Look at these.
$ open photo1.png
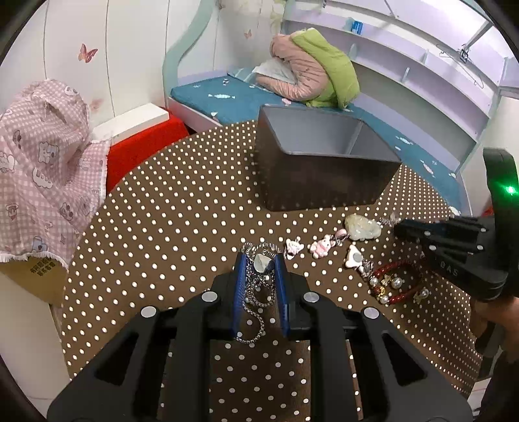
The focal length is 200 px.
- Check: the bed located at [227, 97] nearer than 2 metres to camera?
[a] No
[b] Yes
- b
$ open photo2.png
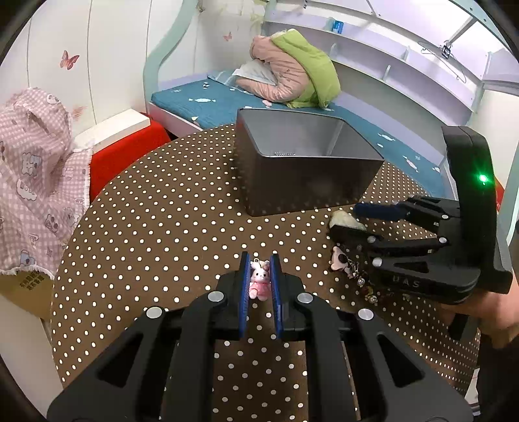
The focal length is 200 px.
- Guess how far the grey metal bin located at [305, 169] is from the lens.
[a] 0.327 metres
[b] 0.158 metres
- b
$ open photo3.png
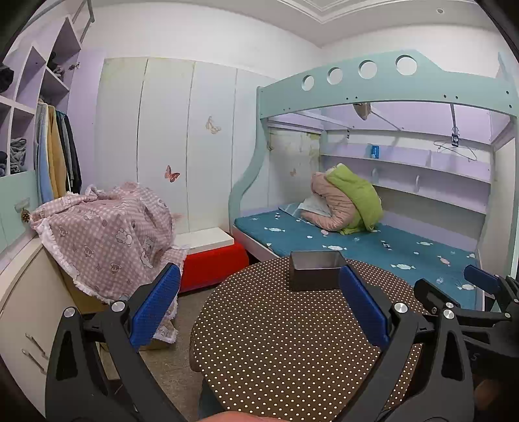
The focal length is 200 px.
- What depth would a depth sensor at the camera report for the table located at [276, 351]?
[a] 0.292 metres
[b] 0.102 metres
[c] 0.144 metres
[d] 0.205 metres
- a
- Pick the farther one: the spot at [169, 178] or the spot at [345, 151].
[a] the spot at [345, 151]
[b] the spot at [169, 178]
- a
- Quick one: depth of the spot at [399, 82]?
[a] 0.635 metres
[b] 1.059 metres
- a
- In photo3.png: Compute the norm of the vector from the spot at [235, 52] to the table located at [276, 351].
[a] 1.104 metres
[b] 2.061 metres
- b
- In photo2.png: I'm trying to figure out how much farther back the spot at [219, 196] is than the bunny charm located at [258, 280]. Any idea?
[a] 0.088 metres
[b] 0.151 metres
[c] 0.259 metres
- a
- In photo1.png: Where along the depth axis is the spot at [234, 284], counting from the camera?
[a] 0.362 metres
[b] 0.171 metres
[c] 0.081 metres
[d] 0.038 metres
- c
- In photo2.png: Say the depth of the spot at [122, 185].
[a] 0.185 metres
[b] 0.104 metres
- a
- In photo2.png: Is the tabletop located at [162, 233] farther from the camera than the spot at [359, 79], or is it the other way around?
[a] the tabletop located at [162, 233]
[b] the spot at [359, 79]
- b
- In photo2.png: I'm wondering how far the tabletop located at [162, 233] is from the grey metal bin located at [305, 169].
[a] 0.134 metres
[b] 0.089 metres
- a
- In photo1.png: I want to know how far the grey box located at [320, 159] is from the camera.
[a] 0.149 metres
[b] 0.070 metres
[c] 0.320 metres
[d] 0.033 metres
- a
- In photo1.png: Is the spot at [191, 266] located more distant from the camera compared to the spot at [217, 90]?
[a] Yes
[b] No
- b
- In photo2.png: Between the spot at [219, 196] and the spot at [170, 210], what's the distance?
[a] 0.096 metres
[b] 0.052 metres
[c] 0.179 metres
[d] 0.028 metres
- b
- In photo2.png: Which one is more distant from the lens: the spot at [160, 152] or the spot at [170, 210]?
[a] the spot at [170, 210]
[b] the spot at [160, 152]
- b
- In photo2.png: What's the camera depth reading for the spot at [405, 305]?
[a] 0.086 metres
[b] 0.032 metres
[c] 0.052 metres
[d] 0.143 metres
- d
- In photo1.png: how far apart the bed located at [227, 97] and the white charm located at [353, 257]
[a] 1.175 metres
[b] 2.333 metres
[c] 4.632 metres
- a
